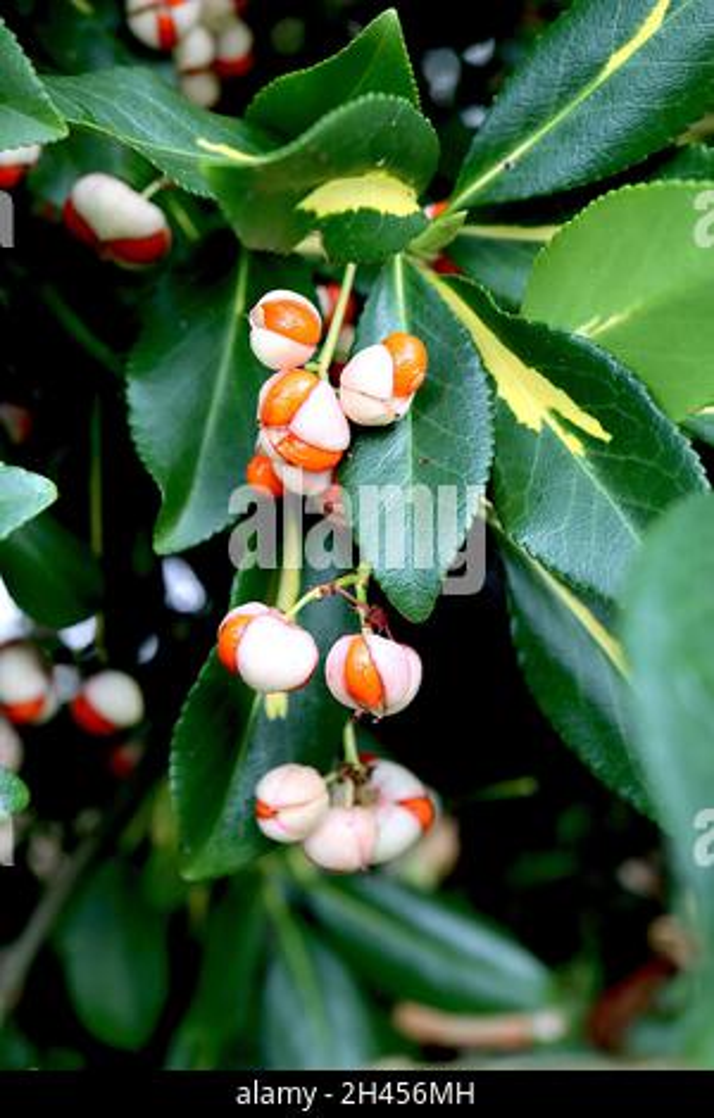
Q1. The cluster of seed capsules @ [289, 648]: more than 0.5 m from the lens or not? Write 1 for yes and 0 for no.
A1. 0

Q2. The spot at pixel [500, 274] — depth?
A2. 0.229 m

Q3. Find the distance between the variegated leaf with yellow edge @ [572, 443] and the camera.
A3. 0.204 m

Q4. So how far away from us is the white seed capsule @ [117, 220] in this picture?
A4. 0.228 m

